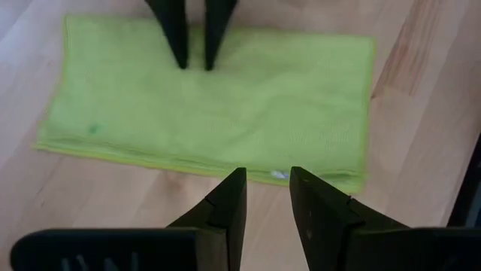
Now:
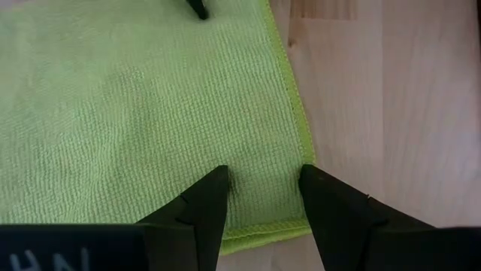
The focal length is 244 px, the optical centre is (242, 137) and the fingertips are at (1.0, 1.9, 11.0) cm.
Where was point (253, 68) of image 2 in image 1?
[347, 106]
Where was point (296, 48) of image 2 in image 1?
[375, 100]
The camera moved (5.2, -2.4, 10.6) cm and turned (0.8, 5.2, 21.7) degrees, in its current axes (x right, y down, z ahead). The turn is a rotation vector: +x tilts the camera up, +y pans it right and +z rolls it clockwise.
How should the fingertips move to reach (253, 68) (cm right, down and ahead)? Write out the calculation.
Match in image 1: (347, 106)
Lens distortion: small
Without the rotation = (347, 106) rotated by (-0.8, -5.2, -21.7) degrees = (305, 79)
Parallax in x = 305 - 253 = 52 px
Pixels from centre = 305 - 242 = 63 px
Depth = (focal length · move right - pixels from centre · move ahead) / parallax = (244 · 5.2 - 63 · 10.6) / 52 = (1268.8 - 667.8) / 52 = 601 / 52 = 11.6 cm
Right of the camera = (x - centre x) · depth / focal length = (253 - 242) · 11.6 / 244 = 0.5 cm
Down from the camera = (y - centre y) · depth / focal length = (68 - 137) · 11.6 / 244 = -3.3 cm
Offset = (right, down, depth) - fingertips = (0.5, -3.3, 11.6) - (1.0, 1.9, 11.0) = (-0.5, -5.2, 0.6) cm
Between the fingers? no
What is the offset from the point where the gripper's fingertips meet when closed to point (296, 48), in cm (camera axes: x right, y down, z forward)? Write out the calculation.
Match in image 1: (375, 100)
Lens distortion: small
Without the rotation = (375, 100) rotated by (-0.8, -5.2, -21.7) degrees = (327, 64)
Parallax in x = 327 - 296 = 31 px
Pixels from centre = 327 - 242 = 85 px
Depth = (focal length · move right - pixels from centre · move ahead) / parallax = (244 · 5.2 - 85 · 10.6) / 31 = (1268.8 - 901) / 31 = 367.8 / 31 = 11.9 cm
Right of the camera = (x - centre x) · depth / focal length = (296 - 242) · 11.9 / 244 = 2.6 cm
Down from the camera = (y - centre y) · depth / focal length = (48 - 137) · 11.9 / 244 = -4.3 cm
Offset = (right, down, depth) - fingertips = (2.6, -4.3, 11.9) - (1.0, 1.9, 11.0) = (1.6, -6.2, 0.9) cm
Between the fingers? no
